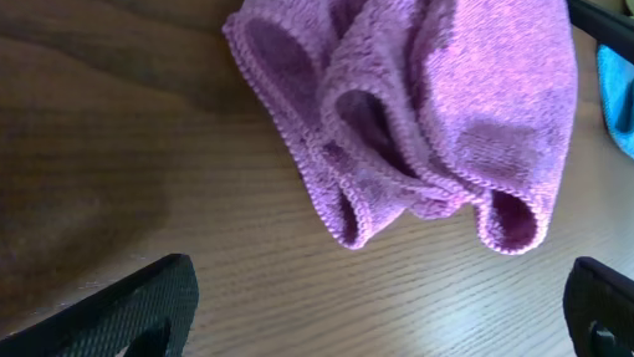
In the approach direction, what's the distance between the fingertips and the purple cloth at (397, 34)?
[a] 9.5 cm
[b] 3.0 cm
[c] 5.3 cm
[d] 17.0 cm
c
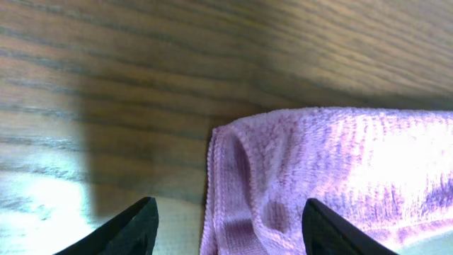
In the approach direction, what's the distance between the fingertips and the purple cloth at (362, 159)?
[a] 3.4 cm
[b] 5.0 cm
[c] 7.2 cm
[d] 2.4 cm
b
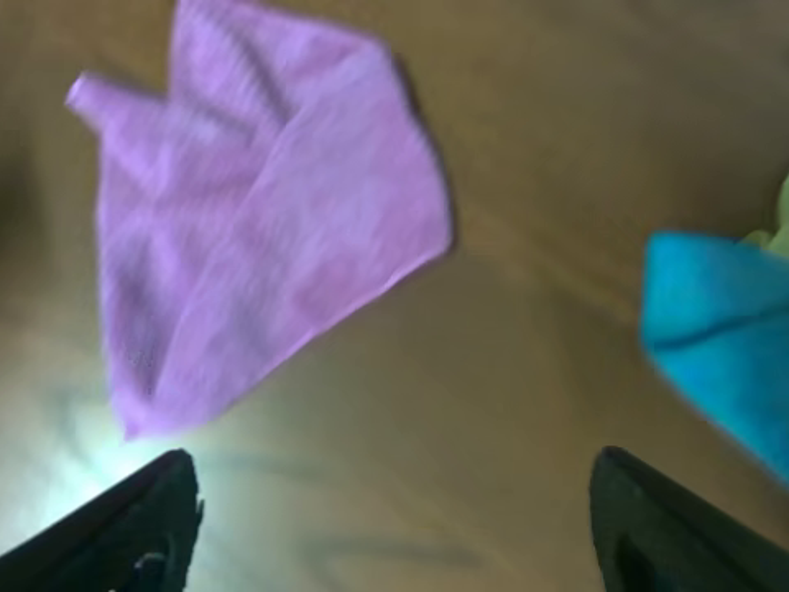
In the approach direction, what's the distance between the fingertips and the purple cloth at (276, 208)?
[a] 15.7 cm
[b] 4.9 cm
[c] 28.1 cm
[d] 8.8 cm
c
